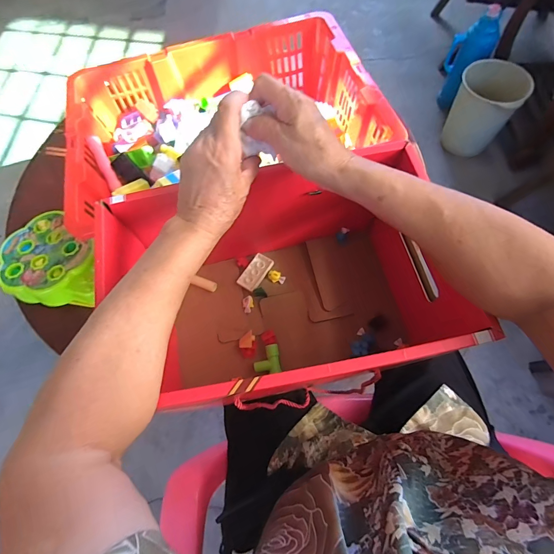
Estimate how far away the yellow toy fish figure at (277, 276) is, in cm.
52.7
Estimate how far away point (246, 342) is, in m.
0.477
